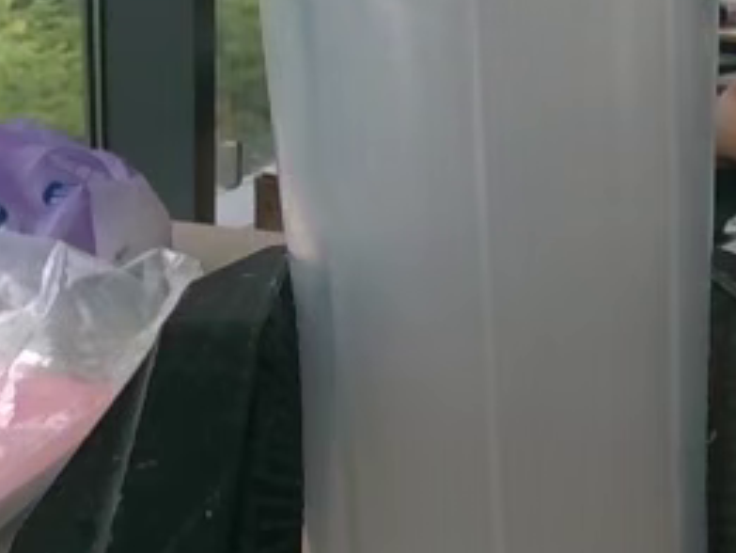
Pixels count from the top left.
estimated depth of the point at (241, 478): 6.7 cm
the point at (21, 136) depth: 45.5 cm
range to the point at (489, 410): 8.1 cm
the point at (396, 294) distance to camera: 8.1 cm
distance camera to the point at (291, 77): 8.5 cm
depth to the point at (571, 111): 7.7 cm
